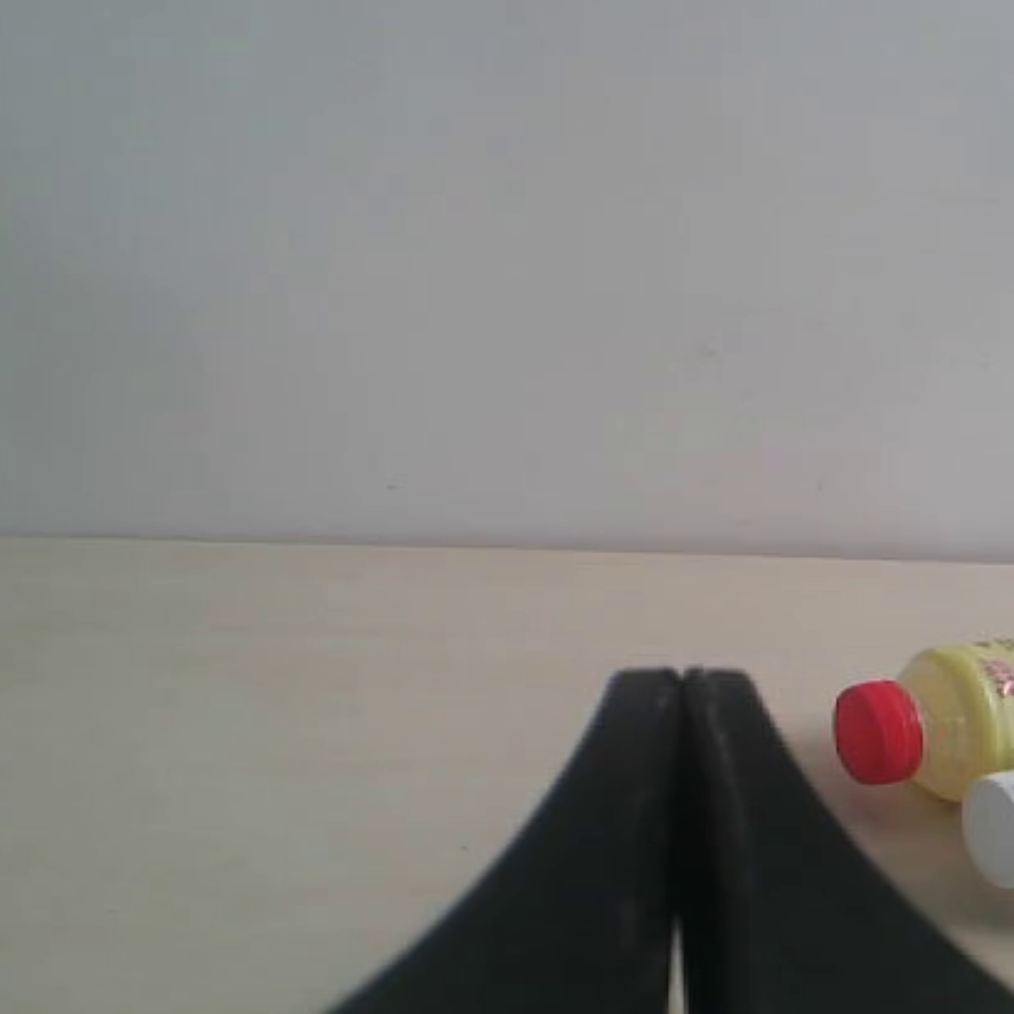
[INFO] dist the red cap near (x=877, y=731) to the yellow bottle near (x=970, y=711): 38 mm
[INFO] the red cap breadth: 39 mm
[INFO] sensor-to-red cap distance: 491 mm
